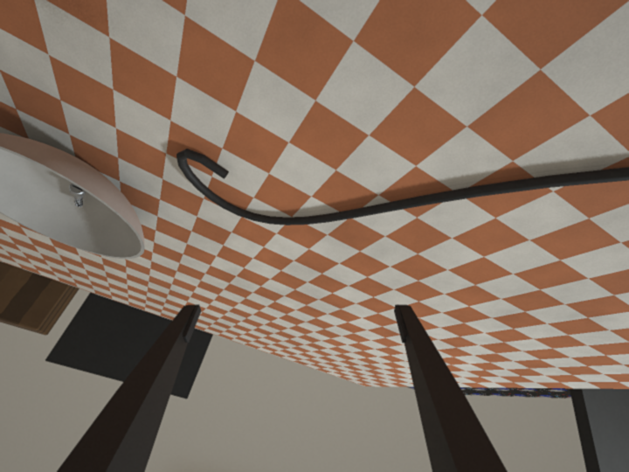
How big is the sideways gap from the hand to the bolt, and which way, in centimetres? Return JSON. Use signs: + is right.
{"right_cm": -20}
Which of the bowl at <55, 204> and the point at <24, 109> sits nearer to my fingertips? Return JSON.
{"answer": "point at <24, 109>"}
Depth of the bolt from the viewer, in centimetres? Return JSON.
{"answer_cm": 26}
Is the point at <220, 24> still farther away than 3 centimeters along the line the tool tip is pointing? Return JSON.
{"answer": true}
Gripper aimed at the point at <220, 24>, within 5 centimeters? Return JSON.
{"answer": false}
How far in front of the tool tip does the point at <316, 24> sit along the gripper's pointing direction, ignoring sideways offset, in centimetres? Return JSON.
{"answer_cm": 6}
